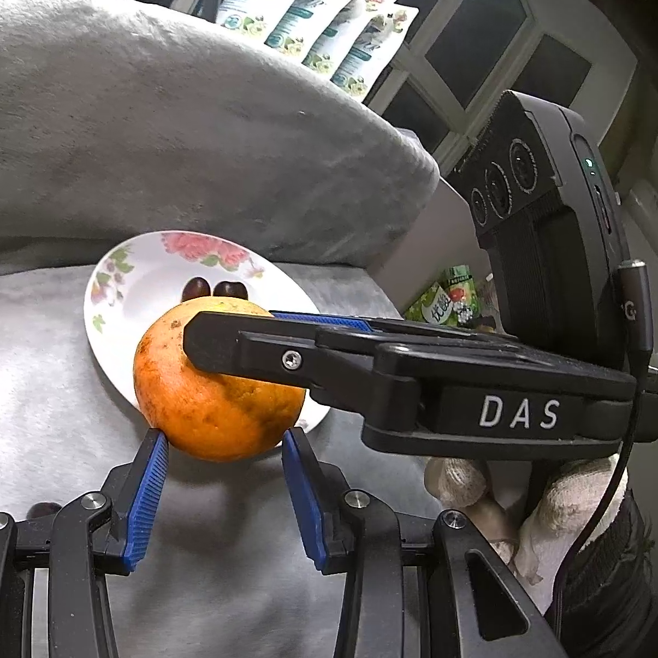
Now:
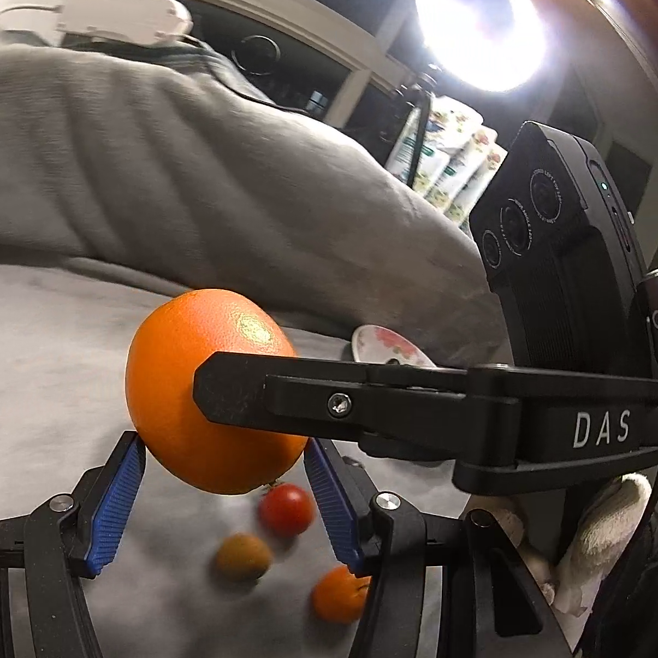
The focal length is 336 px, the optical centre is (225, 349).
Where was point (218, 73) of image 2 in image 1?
out of view
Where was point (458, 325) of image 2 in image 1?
[329, 206]
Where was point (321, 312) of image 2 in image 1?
[58, 235]
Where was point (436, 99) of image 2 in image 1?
out of view
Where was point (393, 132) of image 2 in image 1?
out of view
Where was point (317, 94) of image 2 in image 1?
out of view
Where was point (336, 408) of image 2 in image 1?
moved
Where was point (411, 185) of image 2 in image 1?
[211, 19]
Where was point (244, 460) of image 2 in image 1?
moved
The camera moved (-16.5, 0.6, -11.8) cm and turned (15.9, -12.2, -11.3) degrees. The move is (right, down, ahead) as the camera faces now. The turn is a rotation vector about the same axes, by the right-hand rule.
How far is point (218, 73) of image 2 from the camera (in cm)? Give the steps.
Same point in image 1: out of view, so can't triangulate
Depth by eye ~ 19.8 cm
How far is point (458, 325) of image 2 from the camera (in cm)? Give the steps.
Same point in image 1: (329, 206)
Lens distortion: too large to triangulate
Depth by eye ~ 42.1 cm
